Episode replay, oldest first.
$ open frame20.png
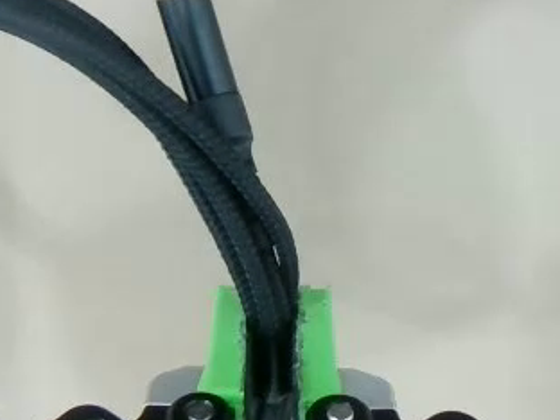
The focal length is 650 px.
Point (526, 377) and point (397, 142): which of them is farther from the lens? I'd go with point (526, 377).
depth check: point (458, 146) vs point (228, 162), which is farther It would be point (458, 146).
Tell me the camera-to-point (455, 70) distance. The depth is 252 millimetres.
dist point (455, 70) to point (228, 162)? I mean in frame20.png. I get 153 millimetres.
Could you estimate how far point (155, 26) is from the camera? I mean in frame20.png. It's about 256 millimetres away.
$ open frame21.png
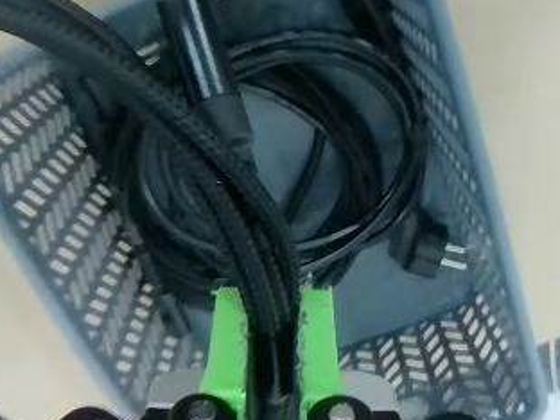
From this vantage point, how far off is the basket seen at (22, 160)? Approximately 321 millimetres.
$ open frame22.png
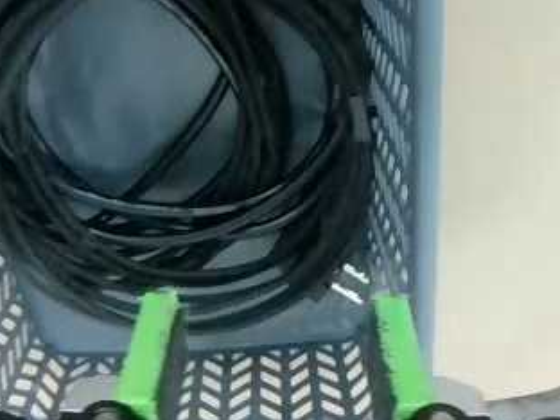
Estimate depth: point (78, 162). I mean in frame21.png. It's about 379 millimetres away.
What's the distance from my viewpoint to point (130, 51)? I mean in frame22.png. About 297 millimetres from the camera.
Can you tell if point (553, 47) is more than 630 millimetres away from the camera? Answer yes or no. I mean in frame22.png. no
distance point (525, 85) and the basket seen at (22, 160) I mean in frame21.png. Estimated: 301 millimetres.
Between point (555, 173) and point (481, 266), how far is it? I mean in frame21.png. 97 millimetres or so.
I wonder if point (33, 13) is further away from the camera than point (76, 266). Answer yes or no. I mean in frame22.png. no
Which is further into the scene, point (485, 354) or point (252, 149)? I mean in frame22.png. Point (485, 354) is the more distant one.
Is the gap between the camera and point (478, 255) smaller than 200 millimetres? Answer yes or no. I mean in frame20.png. no
